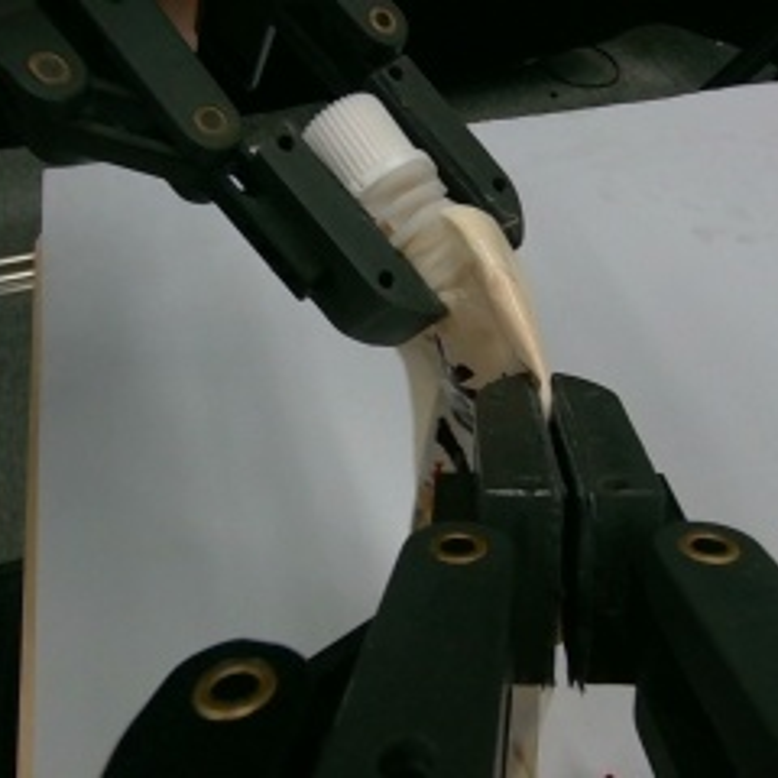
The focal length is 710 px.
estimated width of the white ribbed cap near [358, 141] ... 0.014 m
